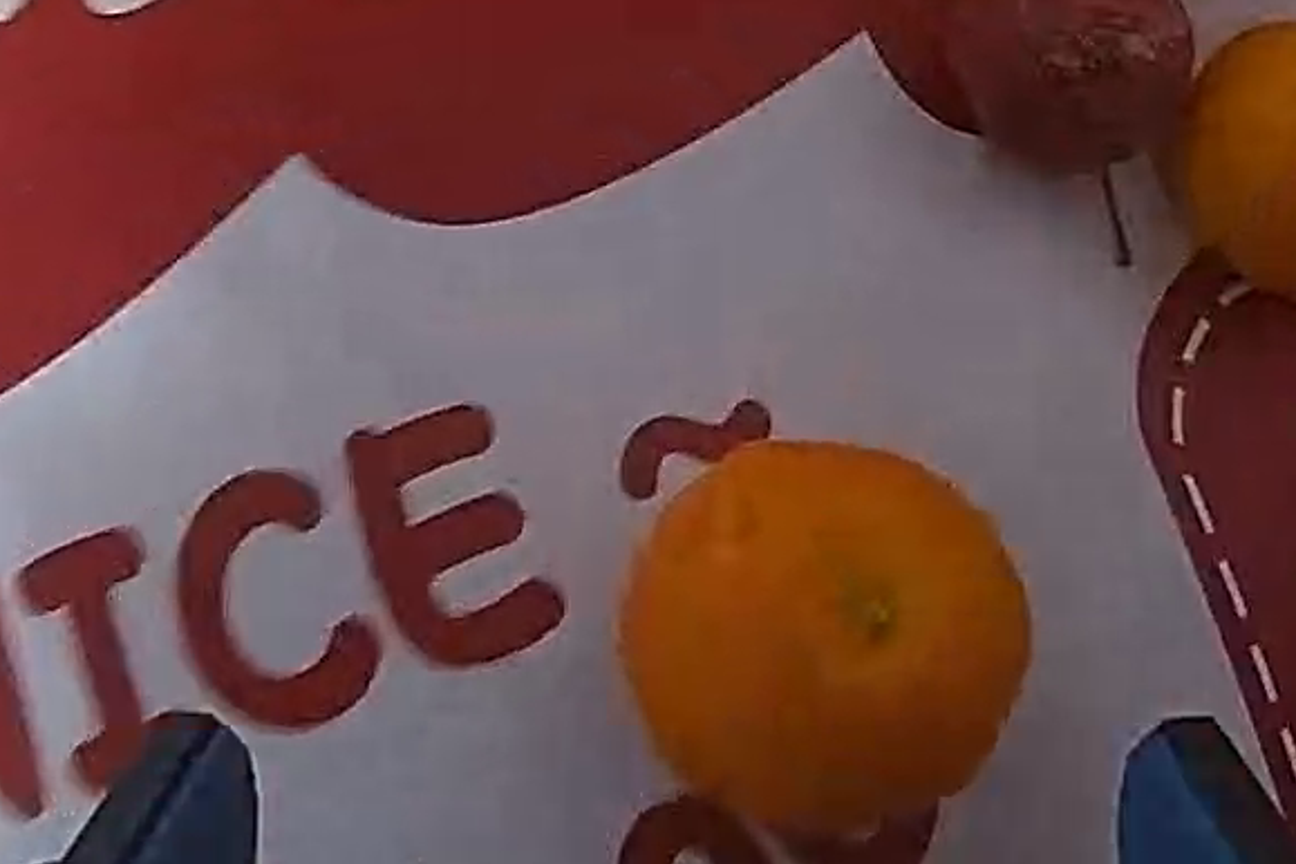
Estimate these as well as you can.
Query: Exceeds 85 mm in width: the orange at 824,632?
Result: no
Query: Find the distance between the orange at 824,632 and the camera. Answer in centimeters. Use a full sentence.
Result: The orange at 824,632 sits 14.0 cm from the camera.
